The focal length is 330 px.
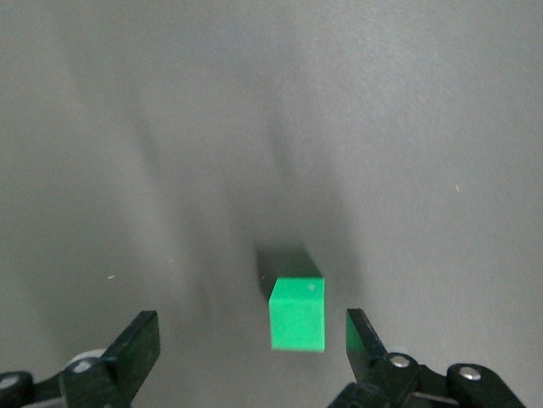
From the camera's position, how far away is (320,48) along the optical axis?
8.01 inches

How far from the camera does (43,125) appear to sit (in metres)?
0.240

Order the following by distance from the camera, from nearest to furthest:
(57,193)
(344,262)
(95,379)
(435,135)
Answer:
1. (95,379)
2. (435,135)
3. (344,262)
4. (57,193)

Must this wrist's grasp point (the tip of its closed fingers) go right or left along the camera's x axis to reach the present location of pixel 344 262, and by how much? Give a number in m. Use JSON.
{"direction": "right", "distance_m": 0.059}

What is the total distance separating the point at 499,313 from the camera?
0.217 metres

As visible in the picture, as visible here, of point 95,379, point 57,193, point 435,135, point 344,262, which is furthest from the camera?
point 57,193

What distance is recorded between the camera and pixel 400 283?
22.5 centimetres

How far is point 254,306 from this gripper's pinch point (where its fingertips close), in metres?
0.080

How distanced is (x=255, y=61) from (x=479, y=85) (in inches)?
5.39

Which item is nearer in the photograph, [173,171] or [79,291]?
[173,171]

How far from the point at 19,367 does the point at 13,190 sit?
0.517ft

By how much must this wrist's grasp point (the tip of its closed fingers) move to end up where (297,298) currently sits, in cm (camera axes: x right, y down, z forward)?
(2.5, -0.5, 4.4)

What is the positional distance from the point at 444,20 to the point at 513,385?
242 millimetres

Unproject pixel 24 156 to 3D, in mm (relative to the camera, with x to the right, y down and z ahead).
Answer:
(-190, -39, 248)

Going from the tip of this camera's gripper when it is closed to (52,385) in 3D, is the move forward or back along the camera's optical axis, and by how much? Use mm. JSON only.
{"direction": "back", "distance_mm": 60}

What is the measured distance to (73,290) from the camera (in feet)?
0.866

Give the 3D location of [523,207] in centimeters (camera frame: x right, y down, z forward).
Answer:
(15.5, 0.0, 20.3)

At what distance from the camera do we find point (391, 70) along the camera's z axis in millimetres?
200

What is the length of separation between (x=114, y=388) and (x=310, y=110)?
0.180 m

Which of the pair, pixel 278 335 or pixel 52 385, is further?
pixel 278 335

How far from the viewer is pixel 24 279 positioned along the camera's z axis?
26.9 cm

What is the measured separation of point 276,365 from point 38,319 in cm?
20.3

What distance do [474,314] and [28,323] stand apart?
350 millimetres

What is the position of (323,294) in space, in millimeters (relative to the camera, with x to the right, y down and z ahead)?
(32, 56, 213)

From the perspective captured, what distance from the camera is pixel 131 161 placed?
0.237 m

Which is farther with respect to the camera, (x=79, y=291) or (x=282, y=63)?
(x=79, y=291)

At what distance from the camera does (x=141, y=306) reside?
0.258 metres
